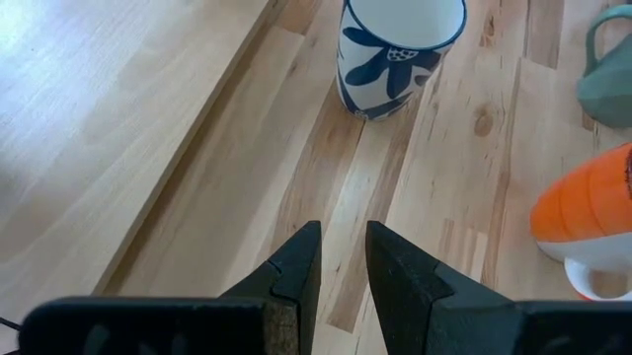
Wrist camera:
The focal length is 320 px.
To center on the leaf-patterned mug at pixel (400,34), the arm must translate right.
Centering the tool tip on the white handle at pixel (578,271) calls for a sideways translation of 17.9 centimeters to the right.
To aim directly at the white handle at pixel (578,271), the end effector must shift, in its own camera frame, down.
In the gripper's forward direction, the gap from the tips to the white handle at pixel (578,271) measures 9.9 centimeters.
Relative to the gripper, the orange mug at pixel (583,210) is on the right.
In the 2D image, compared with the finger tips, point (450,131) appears higher.
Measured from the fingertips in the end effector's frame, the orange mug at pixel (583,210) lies 16.9 centimeters to the right, 3.7 centimeters down and 9.9 centimeters forward.
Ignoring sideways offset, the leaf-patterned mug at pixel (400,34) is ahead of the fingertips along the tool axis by 12.7 centimeters.
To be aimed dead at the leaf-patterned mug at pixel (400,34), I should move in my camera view up.
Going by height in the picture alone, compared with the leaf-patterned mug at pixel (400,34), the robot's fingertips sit lower.
